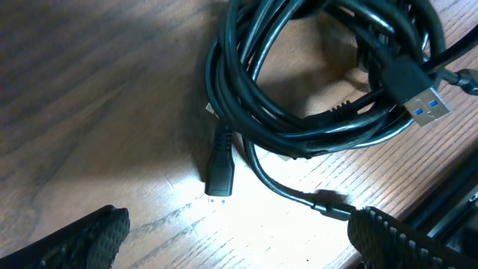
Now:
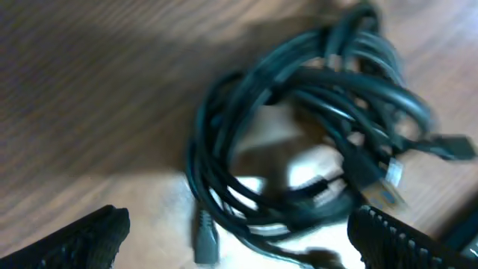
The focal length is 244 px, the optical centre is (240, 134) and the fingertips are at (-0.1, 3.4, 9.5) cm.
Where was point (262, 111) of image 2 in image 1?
[286, 35]
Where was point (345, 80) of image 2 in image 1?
out of view
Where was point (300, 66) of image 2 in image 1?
out of view
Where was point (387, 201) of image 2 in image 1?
[432, 111]
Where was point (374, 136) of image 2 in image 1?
[415, 44]
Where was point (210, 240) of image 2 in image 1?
[226, 167]
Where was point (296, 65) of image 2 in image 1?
out of view
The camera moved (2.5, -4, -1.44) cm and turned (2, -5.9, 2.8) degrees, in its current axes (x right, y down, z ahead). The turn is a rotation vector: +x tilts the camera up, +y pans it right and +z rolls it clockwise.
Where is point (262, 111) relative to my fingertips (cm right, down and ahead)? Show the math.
Same point in image 1: (286, 35)
Lens distortion: small
Without the rotation = (286, 35) rotated by (-2, 5.9, -2.8) degrees = (307, 40)
Parallax in y = 40 − 111 = -71 px
Pixels from centre = 40 − 134 = -94 px
Depth = (focal length × move down − pixels from centre × move ahead) / parallax = (244 × (-4) − (-94) × (-1.44)) / (-71) = (-976 − 135.36) / (-71) = -1111.36 / (-71) = 15.7 cm
Right of the camera = (x − centre x) × depth / focal length = (262 − 240) × 15.7 / 244 = 1.4 cm
Down from the camera = (y − centre y) × depth / focal length = (111 − 134) × 15.7 / 244 = -1.5 cm
Offset = (right, down, depth) − fingertips = (1.4, -1.5, 15.7) − (-0.1, 3.4, 9.5) = (1.5, -4.9, 6.2) cm
Would closing now pinch that exact spot? no
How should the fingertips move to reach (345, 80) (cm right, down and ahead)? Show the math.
Same point in image 1: out of view, so can't triangulate
Depth ≈ 11.0 cm
Right of the camera = (x − centre x) × depth / focal length = (345 − 240) × 11.0 / 244 = 4.7 cm
Down from the camera = (y − centre y) × depth / focal length = (80 − 134) × 11.0 / 244 = -2.4 cm
Offset = (right, down, depth) − fingertips = (4.7, -2.4, 11.0) − (-0.1, 3.4, 9.5) = (4.8, -5.8, 1.5) cm
Would closing now pinch that exact spot? no
